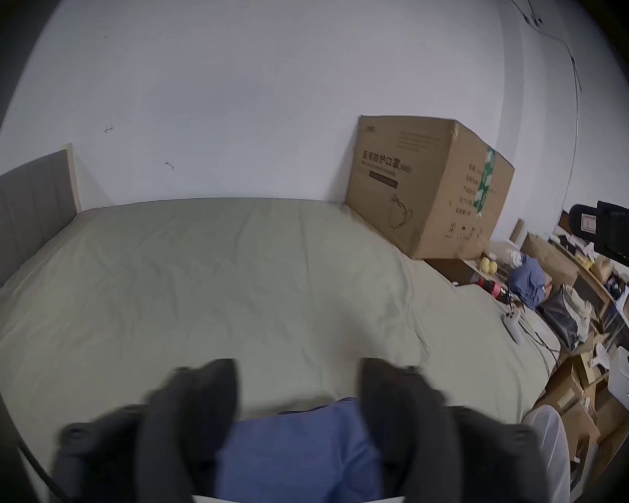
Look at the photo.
Query: Point 331,88 is how far from the camera in centimeters? Just the number.
Result: 87.5
Query: What is the direct line distance between point 343,441 and point 295,123 in centimeters? Just the number.
Result: 112.9
Query: Does point 295,123 fall at a range of less than 200 centimetres from the camera? Reply YES or NO.
Result: YES
Query: From the camera, how far is point 343,441 in centimeters? Just the number.
Result: 19.0
Query: Need depth of point 385,155 from the camera. [centimeters] Just the number.
Result: 84.8
Query: Which is further into the scene, point 306,243 or point 444,328?
Result: point 306,243
Query: Tell me the distance between point 444,328 and point 385,155. [centimeters] Just the number.
Result: 72.7
